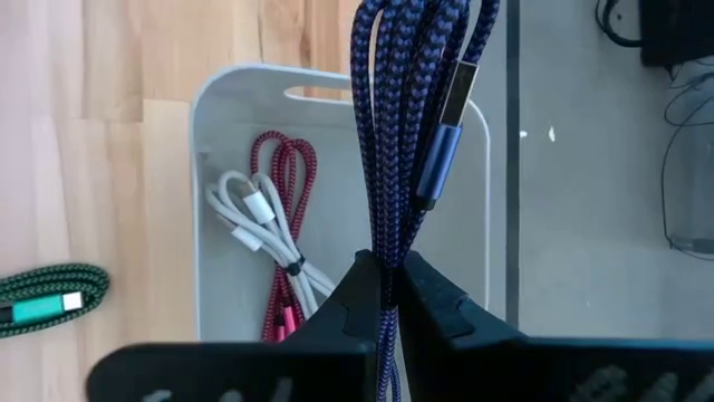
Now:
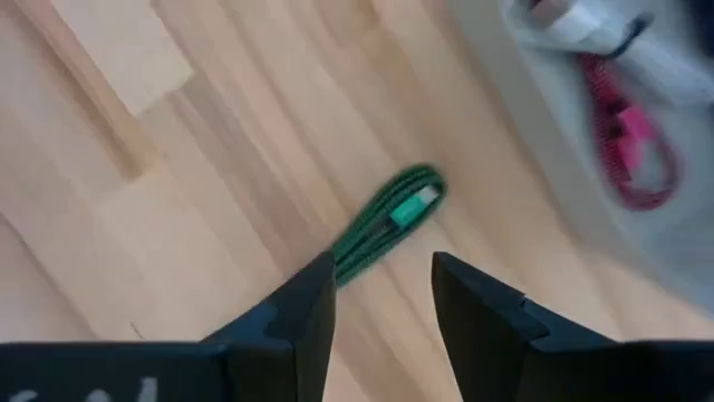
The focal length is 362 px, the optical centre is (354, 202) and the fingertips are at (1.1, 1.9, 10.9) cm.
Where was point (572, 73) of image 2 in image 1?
[268, 273]
